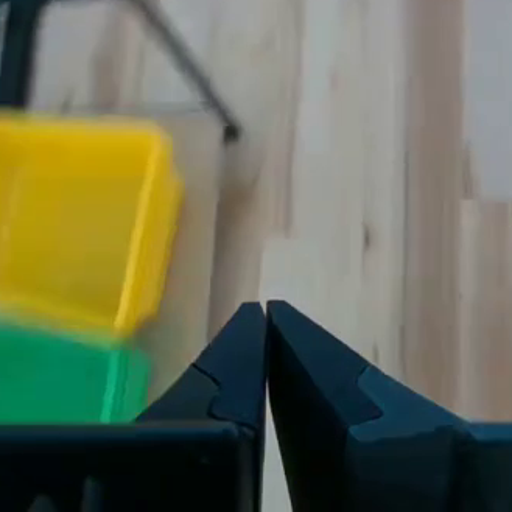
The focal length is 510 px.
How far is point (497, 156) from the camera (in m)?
0.32
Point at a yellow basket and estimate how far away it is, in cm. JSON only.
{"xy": [49, 231], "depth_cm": 35.0}
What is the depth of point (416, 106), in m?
0.35
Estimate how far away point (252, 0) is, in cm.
40.1
